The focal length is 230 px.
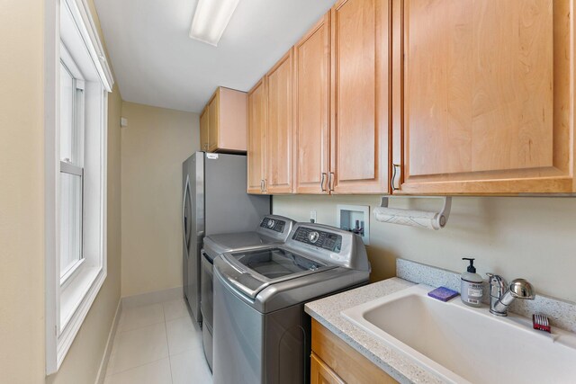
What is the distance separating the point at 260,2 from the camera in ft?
4.12

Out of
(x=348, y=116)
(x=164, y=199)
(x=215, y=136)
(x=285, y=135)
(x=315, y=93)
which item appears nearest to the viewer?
(x=348, y=116)

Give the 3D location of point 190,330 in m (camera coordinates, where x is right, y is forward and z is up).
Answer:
(-0.96, 2.28, -1.37)

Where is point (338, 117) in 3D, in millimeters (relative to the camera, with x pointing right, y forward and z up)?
(269, 1227, 396)

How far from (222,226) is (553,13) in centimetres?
227

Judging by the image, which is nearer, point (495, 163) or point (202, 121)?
point (495, 163)

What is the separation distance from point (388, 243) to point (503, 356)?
64 cm

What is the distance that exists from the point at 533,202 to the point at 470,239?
259mm

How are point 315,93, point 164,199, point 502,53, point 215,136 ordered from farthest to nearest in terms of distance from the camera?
1. point 164,199
2. point 215,136
3. point 315,93
4. point 502,53

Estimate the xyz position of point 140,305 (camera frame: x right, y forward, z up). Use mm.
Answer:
(-1752, 2756, -1350)

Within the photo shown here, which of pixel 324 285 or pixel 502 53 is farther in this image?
pixel 324 285

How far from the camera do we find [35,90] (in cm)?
68

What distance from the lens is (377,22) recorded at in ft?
3.31

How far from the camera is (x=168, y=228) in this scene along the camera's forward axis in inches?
116

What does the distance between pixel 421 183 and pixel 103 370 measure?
2401 mm

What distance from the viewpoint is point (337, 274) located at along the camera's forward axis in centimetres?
114

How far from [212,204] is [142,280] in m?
1.51

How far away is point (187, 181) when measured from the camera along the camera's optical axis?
253 cm

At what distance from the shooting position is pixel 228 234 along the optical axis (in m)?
2.19

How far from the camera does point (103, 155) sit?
160 centimetres

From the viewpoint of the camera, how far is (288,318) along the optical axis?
0.97m

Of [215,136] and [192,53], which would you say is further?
[215,136]

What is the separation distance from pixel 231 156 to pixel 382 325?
193cm
